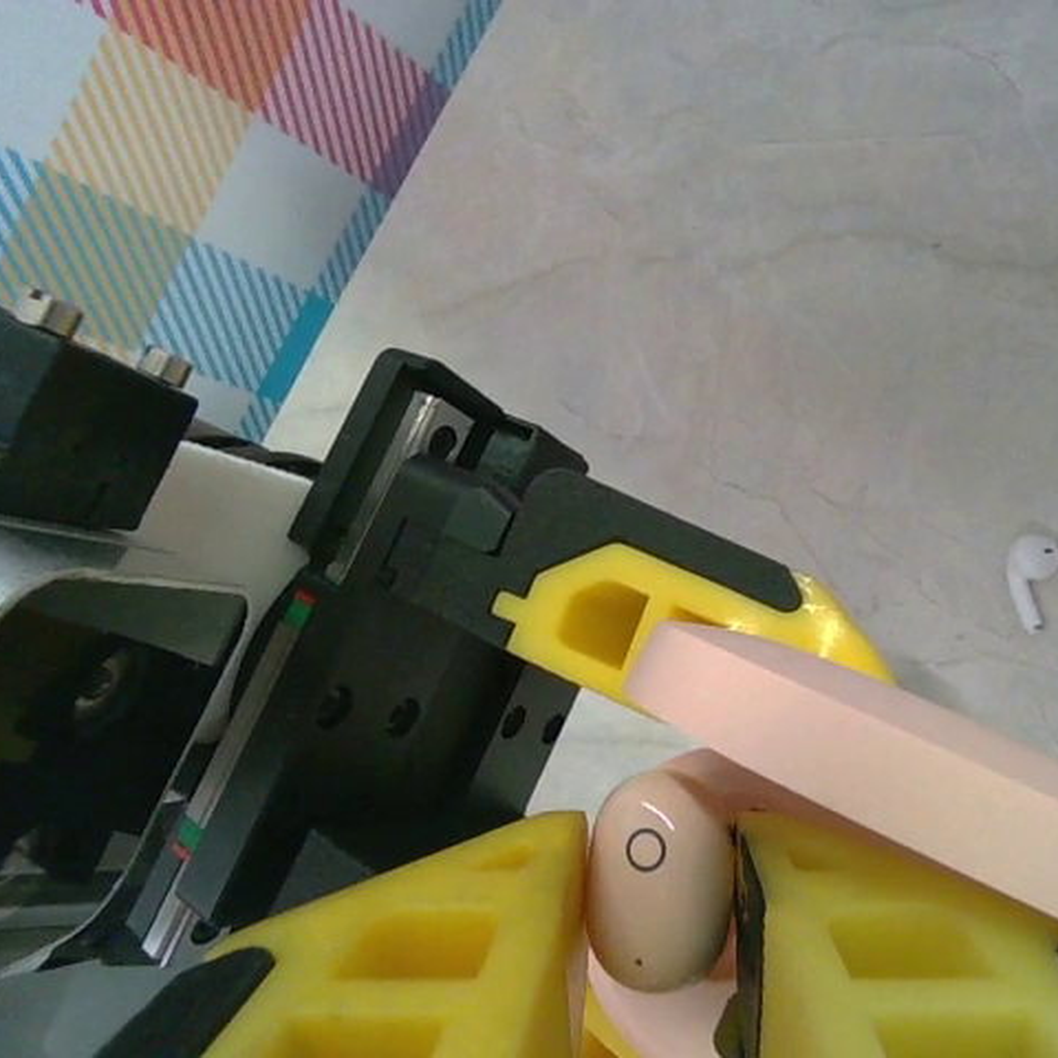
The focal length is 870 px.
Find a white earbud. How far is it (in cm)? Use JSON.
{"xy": [1037, 556], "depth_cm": 29.3}
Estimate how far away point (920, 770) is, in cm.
6.7
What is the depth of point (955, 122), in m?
0.349
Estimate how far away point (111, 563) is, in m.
0.077
